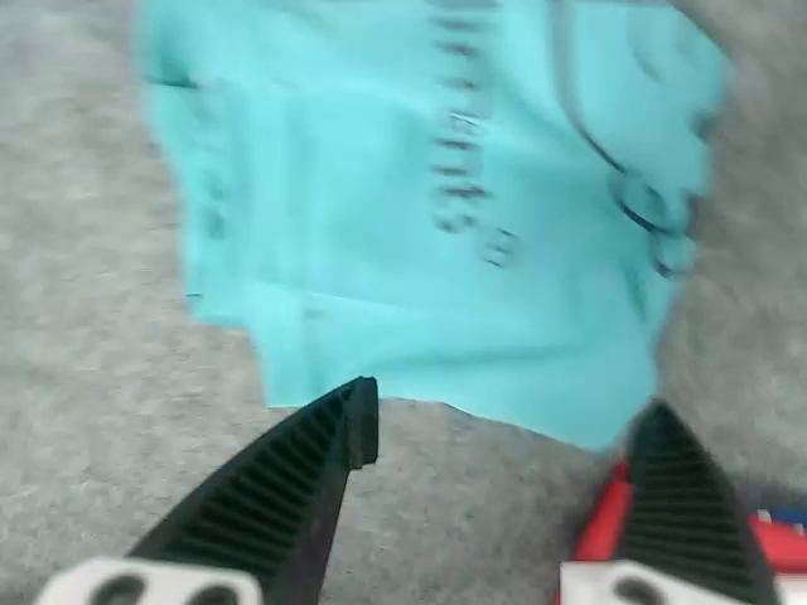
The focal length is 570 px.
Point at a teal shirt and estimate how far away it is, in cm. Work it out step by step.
Position in the image: (416, 188)
Endpoints: (183, 224), (686, 224)
Size in pixels = 686 - 183 = 503 px
True size ~ 18.3 cm
Distance = focal length * true size / size in pixels = 570 * 18.3 / 503 = 20.7 cm
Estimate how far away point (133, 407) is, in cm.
23.1
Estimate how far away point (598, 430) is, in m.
0.239
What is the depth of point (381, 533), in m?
0.256
